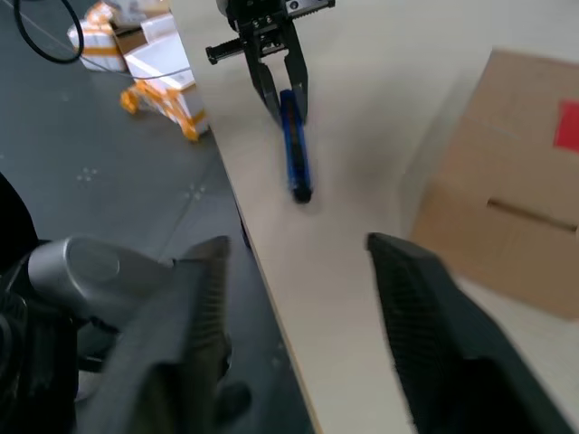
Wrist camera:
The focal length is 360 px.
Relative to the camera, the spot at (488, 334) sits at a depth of 6.3 cm.
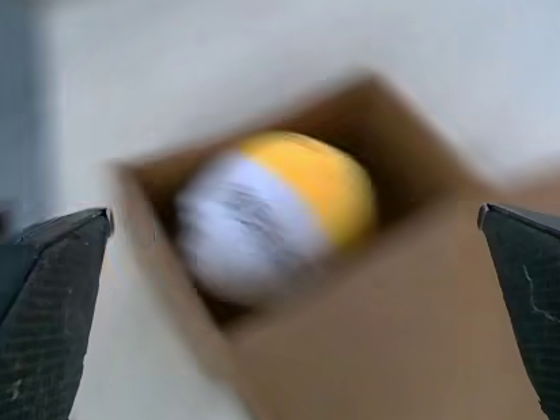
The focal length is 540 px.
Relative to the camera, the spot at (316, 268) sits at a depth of 22.0 cm.
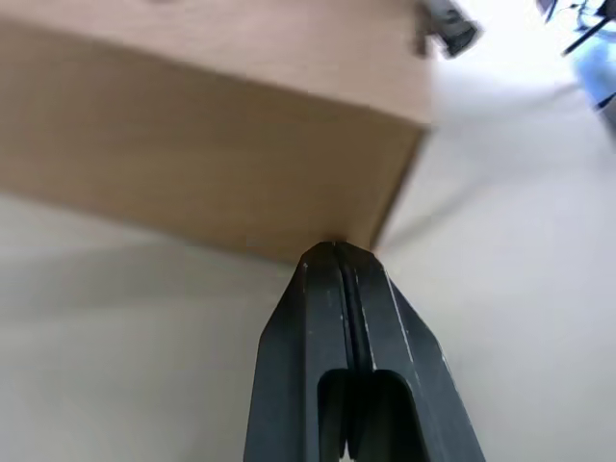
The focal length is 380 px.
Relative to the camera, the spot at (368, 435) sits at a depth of 6.3 cm.
